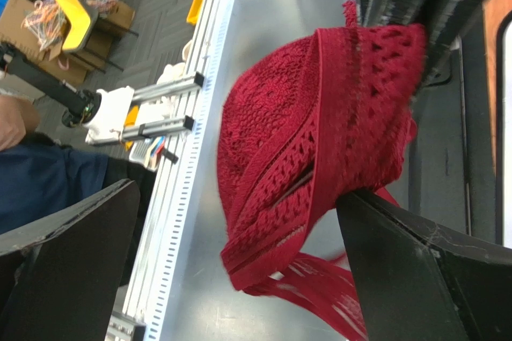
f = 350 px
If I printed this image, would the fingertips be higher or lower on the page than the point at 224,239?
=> higher
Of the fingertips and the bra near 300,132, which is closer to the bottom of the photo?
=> the fingertips
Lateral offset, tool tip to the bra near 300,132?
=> 2.0 cm right
